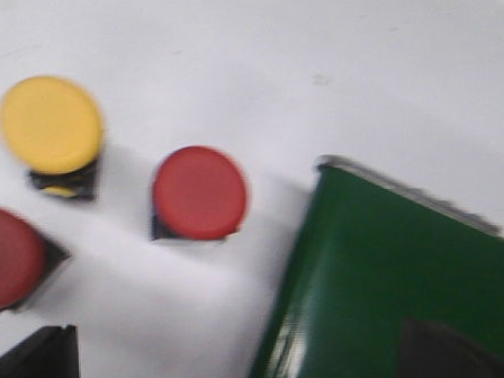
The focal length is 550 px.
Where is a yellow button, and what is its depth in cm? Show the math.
Position in the image: (51, 122)
Edge pixels: (0, 125), (101, 125)
Size in pixels = 101 − 0 = 101 px
Physical size ≈ 3.7 cm
Distance from the camera = focal length × physical size ÷ size in pixels = 550 × 3.7 ÷ 101 = 20.1 cm
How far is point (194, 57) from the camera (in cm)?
30.3
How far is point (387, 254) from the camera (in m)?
0.231
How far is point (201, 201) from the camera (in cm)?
21.7
